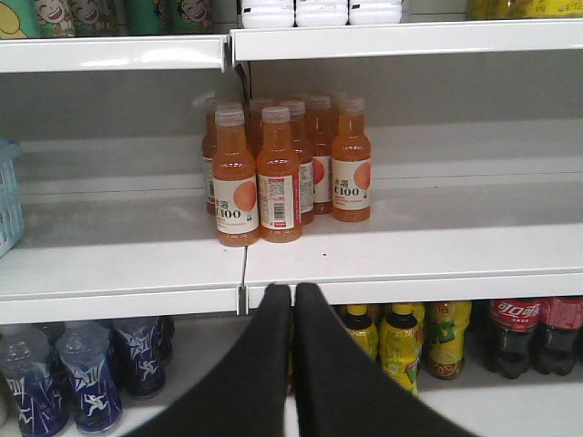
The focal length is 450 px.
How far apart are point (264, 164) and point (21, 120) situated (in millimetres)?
490

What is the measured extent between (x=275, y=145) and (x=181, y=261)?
20.9 centimetres

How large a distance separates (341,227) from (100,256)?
0.363 m

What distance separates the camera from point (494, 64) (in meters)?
0.822

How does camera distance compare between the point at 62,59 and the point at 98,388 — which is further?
the point at 98,388

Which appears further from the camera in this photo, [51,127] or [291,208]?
[51,127]

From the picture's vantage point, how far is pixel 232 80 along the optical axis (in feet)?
2.684

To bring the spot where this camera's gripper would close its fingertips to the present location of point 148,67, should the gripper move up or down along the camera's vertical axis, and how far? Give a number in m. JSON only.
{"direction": "up", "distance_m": 0.169}

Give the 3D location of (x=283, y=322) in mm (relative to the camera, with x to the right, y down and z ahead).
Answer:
(-1, 25, 94)

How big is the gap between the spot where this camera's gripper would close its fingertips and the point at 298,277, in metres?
0.466

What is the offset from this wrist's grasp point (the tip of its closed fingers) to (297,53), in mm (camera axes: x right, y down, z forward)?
(8, -185, 341)

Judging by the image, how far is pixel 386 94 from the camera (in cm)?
83.5

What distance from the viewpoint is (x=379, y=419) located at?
2.42 inches

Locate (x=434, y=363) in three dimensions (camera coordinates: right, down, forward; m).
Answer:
(0.256, 0.281, 0.801)

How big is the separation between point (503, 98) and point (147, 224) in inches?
26.82

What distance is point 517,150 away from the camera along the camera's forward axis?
88.0 centimetres

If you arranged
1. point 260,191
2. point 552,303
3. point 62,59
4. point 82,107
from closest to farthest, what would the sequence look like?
point 62,59 < point 260,191 < point 552,303 < point 82,107

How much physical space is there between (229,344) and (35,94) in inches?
23.25

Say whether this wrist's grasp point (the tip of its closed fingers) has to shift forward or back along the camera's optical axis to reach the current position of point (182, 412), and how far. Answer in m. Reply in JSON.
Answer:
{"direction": "back", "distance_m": 0.057}

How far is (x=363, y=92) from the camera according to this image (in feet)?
2.734

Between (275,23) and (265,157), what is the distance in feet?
0.602

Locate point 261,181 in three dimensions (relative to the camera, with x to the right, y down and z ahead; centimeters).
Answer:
(-4.0, -3.3, 64.7)

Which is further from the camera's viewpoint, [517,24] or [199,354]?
[199,354]

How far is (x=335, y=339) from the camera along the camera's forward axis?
87 millimetres

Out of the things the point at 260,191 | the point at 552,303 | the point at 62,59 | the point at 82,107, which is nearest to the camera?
the point at 62,59

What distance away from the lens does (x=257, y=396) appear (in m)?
0.068

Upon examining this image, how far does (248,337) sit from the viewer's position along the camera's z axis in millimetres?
88
